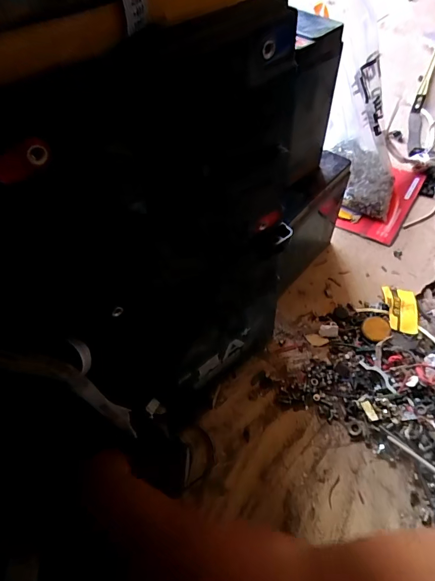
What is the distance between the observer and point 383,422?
17.81 inches

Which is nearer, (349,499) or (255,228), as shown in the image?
(255,228)

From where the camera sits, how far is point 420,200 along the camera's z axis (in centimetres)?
69.4

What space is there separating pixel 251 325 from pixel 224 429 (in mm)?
145

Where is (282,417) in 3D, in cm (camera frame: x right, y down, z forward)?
(8.7, 16.8, 48.0)

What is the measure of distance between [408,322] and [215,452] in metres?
0.33

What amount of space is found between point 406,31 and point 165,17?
1.33m

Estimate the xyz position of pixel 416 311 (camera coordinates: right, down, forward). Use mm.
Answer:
(301, 32, 546)

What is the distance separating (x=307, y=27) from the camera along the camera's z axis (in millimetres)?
363

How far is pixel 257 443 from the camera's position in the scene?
0.47 metres

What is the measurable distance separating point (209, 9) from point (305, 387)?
438 mm

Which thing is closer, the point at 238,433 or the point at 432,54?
the point at 238,433

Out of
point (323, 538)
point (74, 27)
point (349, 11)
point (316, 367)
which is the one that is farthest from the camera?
point (349, 11)

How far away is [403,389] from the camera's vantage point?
0.47 metres

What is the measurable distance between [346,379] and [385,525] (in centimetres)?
16.7

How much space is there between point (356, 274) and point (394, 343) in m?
0.14

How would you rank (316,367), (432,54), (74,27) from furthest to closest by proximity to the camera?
(432,54), (316,367), (74,27)

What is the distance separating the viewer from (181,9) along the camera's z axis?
0.17 m

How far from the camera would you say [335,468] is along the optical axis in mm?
441

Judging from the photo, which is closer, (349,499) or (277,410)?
(349,499)

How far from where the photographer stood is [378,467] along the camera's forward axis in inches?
17.22

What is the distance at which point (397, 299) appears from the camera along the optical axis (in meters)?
0.56

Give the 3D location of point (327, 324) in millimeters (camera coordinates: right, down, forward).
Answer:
(167, 52, 550)
